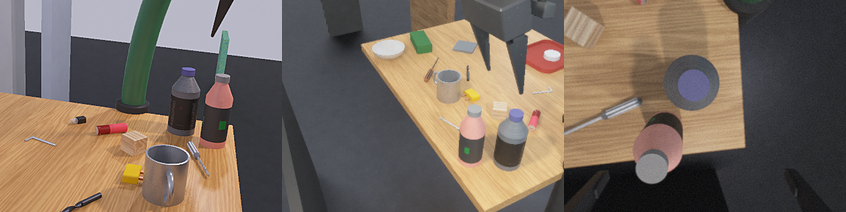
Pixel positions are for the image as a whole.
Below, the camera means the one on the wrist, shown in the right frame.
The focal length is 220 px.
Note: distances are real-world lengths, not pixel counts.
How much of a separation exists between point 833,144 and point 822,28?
570 mm

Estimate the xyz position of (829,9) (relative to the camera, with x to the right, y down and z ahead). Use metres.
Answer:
(0.567, -0.439, 0.989)

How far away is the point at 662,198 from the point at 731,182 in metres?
0.380

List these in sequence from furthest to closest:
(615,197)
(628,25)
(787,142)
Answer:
(787,142) → (615,197) → (628,25)

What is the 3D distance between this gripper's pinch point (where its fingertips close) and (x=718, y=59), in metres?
0.259

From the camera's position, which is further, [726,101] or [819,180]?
[819,180]

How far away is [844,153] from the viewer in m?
1.105

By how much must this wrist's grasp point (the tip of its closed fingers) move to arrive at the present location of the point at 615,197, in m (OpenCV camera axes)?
(-0.350, 0.326, 0.736)

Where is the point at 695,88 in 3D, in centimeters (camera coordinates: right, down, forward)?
(-0.9, -1.6, 20.6)

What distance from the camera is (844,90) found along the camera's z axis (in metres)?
1.055

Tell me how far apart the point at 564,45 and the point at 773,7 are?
2.920ft

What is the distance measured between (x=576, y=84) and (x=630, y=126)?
105 mm

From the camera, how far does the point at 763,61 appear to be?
99.5 centimetres

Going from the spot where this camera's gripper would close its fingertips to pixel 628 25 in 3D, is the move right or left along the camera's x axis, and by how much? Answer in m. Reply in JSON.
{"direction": "left", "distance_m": 0.113}

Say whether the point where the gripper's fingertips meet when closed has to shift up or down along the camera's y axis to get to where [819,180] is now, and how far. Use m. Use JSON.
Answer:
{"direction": "down", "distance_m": 0.346}

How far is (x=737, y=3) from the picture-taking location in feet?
1.063

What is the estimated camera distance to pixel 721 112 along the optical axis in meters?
0.367

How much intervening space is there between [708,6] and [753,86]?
0.707 meters

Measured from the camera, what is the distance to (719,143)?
375 millimetres

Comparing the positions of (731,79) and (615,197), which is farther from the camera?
(615,197)

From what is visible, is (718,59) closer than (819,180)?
Yes

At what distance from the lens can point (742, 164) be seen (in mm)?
1060

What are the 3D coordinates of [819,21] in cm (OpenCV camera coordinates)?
(52.6, -38.5, 99.3)

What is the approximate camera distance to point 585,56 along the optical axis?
13.12 inches

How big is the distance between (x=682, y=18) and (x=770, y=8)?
76.4cm

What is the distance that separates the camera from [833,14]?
99.5 centimetres

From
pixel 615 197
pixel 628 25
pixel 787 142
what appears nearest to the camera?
pixel 628 25
